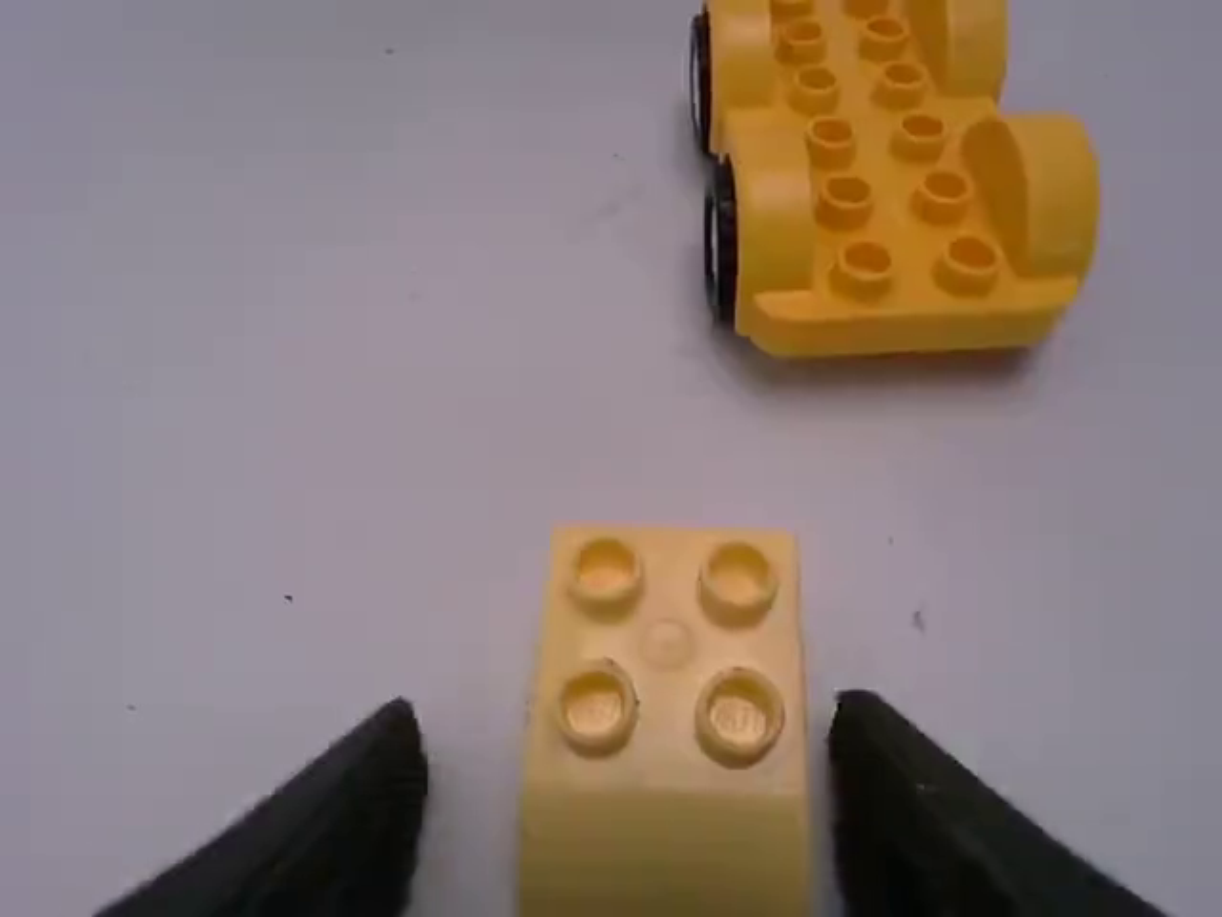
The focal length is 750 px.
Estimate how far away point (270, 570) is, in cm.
11.9
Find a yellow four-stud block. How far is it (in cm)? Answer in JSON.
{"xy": [669, 820], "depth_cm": 7.9}
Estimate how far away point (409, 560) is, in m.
0.119
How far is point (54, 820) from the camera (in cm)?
10.1
